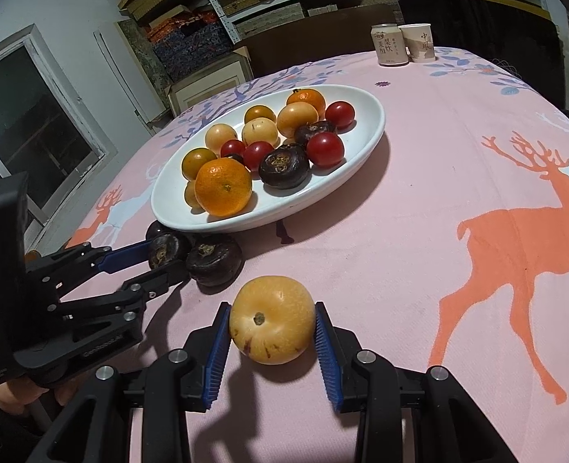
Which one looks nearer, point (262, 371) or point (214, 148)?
point (262, 371)

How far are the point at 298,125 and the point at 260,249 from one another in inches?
5.25

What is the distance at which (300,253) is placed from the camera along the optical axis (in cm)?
16.7

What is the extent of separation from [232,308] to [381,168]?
0.533 ft

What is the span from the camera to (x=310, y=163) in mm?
218

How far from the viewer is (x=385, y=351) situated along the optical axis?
10.5 cm

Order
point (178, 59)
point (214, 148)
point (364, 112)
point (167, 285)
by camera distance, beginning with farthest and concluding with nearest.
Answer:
point (178, 59) → point (214, 148) → point (364, 112) → point (167, 285)

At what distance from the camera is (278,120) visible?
0.803 ft

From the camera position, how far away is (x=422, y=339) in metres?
0.102

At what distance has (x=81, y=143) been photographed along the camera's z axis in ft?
3.531

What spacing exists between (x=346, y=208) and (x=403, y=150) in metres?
0.089

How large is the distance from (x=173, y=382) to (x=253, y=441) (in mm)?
71

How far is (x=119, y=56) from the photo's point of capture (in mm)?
1063

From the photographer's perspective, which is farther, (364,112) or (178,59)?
(178,59)

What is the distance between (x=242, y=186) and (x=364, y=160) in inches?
3.65

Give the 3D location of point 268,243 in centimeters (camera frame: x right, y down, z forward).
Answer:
(-1.1, 0.9, 18.3)

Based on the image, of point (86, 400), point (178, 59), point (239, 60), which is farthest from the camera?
point (178, 59)

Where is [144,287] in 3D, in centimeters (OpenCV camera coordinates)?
(-9.3, 3.7, 14.6)

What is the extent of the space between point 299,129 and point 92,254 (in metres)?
0.220

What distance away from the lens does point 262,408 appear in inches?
4.13

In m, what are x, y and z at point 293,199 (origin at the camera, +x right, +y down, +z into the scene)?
(0.006, -0.020, 0.152)

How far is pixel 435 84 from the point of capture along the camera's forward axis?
0.282 metres

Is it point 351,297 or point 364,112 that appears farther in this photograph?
point 364,112
